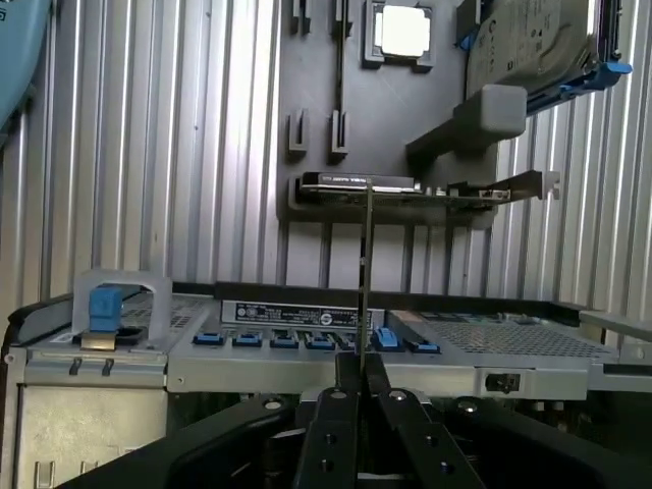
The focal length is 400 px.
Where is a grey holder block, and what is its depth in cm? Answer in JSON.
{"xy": [492, 116], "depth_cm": 23.2}
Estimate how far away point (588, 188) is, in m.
0.407
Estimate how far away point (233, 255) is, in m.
0.358
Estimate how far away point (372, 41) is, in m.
0.347
